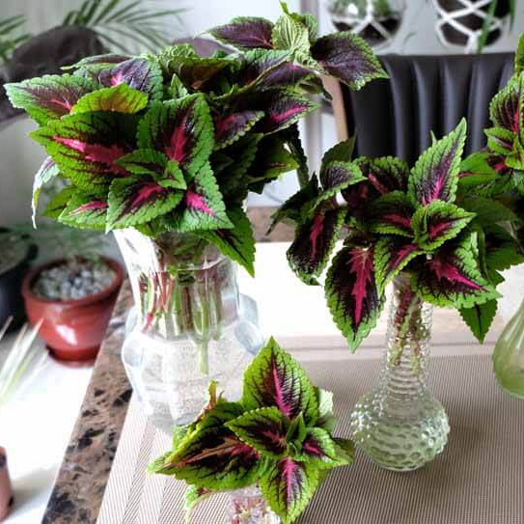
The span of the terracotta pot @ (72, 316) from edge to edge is 0.21 m.
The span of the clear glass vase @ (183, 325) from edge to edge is 0.12 m.
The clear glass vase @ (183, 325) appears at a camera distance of 0.94 m.
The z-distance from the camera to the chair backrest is 1.58 m.
